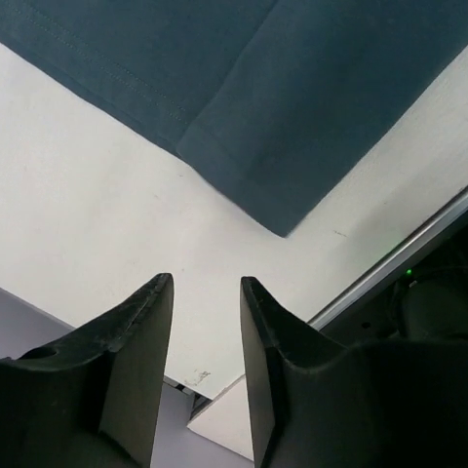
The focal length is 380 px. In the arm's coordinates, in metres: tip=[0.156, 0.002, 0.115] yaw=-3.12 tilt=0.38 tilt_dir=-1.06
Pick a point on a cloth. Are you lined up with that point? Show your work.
Cloth: at (270, 95)
Where the gripper would land: (242, 183)
Error right in the picture ≈ 0.014 m
Error up in the picture ≈ 0.054 m
Picture right, in the arm's axes = (cos(yaw), sin(yaw)) = (cos(-3.12), sin(-3.12)) = (-1.000, -0.022)
Picture up, in the arm's axes = (-sin(yaw), cos(yaw)) = (0.022, -1.000)
Move = error right × picture right + error up × picture up = 0.014 × (-1.000, -0.022) + 0.054 × (0.022, -1.000) = (-0.013, -0.054) m
New position = tip + move = (0.156, 0.002) + (-0.013, -0.054) = (0.143, -0.052) m
Distance to move = √((-0.013)² + (-0.054)²) = 0.056 m
Lined up (within 0.02 m)? 0.056 ≥ 0.02, so no
